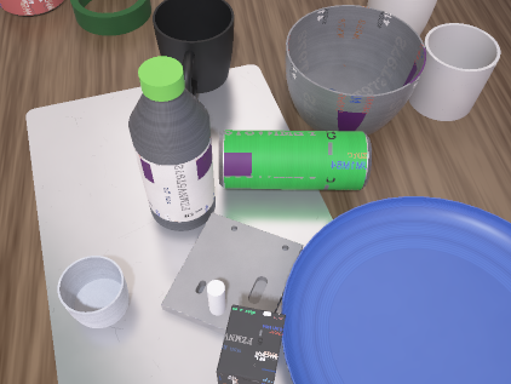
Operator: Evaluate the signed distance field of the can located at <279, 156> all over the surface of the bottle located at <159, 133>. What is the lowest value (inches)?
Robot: 0.2in.
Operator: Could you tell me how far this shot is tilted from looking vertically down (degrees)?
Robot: 37 degrees.
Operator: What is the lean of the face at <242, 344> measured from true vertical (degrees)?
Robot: 90 degrees.
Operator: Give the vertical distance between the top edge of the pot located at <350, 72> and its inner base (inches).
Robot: 2.5in.
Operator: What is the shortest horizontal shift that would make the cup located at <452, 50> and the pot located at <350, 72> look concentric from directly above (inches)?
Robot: 4.2in.
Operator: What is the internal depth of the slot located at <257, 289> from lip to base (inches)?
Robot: 0.3in.
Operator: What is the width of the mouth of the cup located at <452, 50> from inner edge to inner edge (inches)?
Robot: 2.6in.
